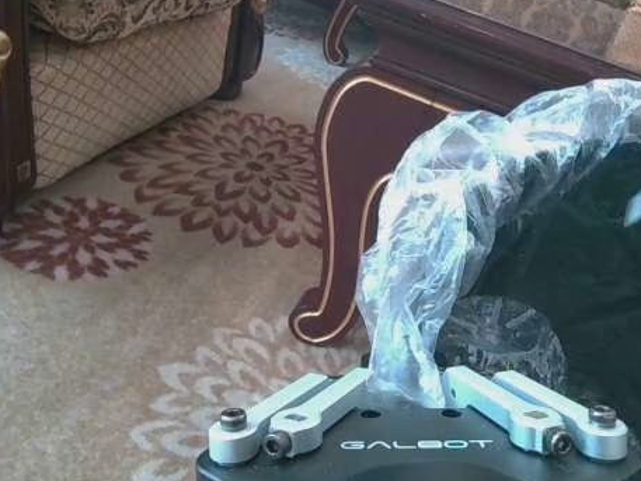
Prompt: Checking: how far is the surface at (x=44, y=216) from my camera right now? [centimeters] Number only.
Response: 93.2

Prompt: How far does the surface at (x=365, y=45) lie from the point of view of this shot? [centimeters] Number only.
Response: 213.1

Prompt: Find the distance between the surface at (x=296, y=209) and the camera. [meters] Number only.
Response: 1.130

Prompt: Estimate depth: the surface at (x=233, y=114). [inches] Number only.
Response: 56.0

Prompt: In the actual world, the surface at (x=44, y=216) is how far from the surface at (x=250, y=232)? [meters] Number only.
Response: 0.334

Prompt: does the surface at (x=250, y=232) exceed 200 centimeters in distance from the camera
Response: No.

